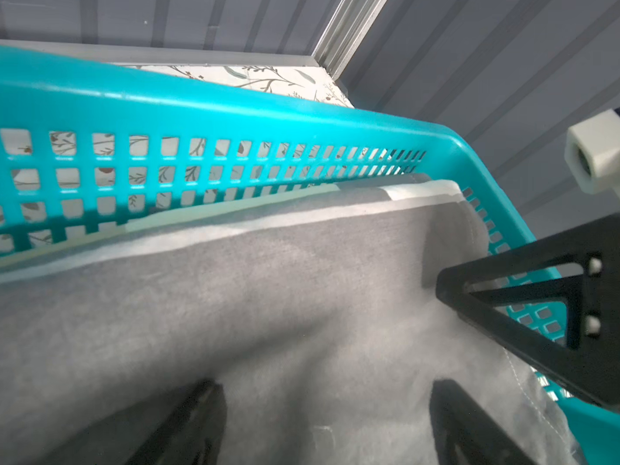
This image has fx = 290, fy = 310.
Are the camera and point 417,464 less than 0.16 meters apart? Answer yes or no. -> yes
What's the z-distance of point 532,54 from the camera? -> approx. 30.7 centimeters
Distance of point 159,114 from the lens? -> approx. 10.7 centimeters
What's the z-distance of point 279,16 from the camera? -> approx. 34.8 centimeters
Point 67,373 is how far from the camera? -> approx. 8.0 centimeters
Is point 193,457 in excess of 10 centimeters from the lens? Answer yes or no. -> no
